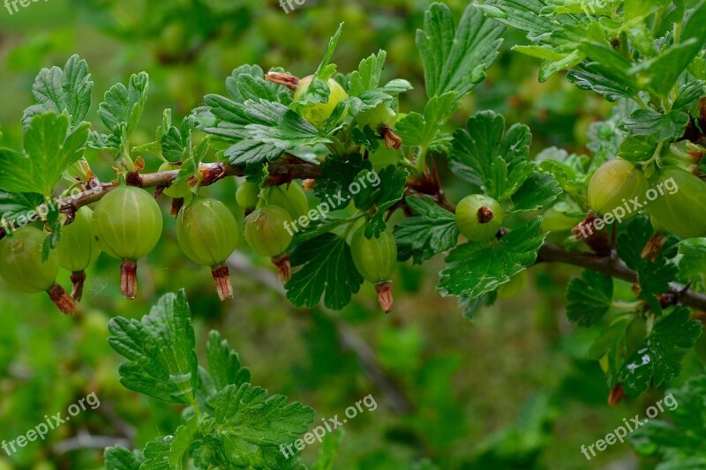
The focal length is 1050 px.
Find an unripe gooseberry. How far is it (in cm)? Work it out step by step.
Position in the image: (127, 230)
Edge pixels: (126, 186), (129, 298)
Size in pixels = √((129 - 126)² + (298 - 186)²) = 112 px
Physical size ≈ 2.5 cm
Depth = focal length × physical size / size in pixels = 1050 × 2.5 / 112 = 23.4 cm
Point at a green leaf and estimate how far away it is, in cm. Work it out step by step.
Position in the image: (159, 351)
Edge pixels: (152, 308), (168, 401)
Size in pixels = √((168 - 152)² + (401 - 308)²) = 94 px
Physical size ≈ 2.3 cm
Depth = focal length × physical size / size in pixels = 1050 × 2.3 / 94 = 25.7 cm
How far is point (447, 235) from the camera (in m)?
0.251
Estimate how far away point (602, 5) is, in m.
0.227
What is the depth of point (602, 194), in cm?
23.7
